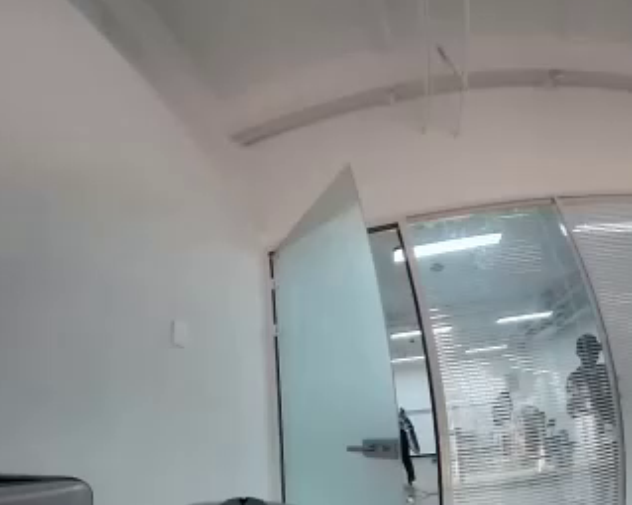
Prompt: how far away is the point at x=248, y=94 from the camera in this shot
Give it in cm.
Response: about 223.8 centimetres

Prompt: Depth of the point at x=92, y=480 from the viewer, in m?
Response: about 0.429 metres

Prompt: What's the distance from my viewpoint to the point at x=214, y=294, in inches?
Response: about 51.0 inches

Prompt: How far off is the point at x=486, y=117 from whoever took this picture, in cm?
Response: about 238.3 centimetres

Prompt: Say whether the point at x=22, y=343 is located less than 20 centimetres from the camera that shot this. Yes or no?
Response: no

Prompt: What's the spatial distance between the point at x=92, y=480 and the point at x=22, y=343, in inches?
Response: about 14.6 inches

